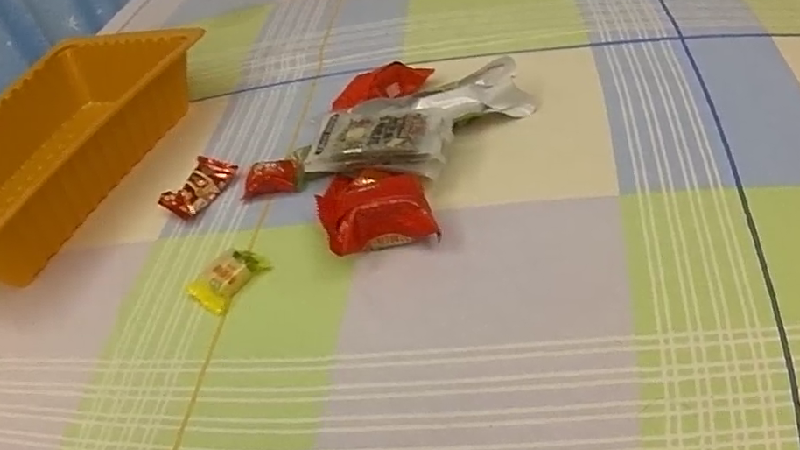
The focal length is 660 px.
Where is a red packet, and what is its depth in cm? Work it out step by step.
Pixel: (380, 223)
Edges: (319, 219), (427, 199)
Size in pixels = √((427 − 319)² + (219 − 199)²) = 110 px
Physical size ≈ 6.0 cm
Depth = focal length × physical size ÷ size in pixels = 660 × 6.0 ÷ 110 = 36.0 cm
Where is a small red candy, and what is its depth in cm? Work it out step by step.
Pixel: (273, 178)
Edges: (244, 183), (302, 173)
Size in pixels = √((302 − 244)² + (183 − 173)²) = 59 px
Physical size ≈ 3.9 cm
Depth = focal length × physical size ÷ size in pixels = 660 × 3.9 ÷ 59 = 43.6 cm
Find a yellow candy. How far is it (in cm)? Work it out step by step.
Pixel: (227, 280)
Edges: (200, 305), (253, 252)
Size in pixels = √((253 − 200)² + (305 − 252)²) = 75 px
Physical size ≈ 4.4 cm
Depth = focal length × physical size ÷ size in pixels = 660 × 4.4 ÷ 75 = 38.7 cm
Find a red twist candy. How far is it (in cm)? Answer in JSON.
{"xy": [196, 186], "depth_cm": 43.0}
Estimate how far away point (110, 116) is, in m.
0.43
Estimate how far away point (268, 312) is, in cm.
35.8
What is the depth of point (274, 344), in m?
0.34
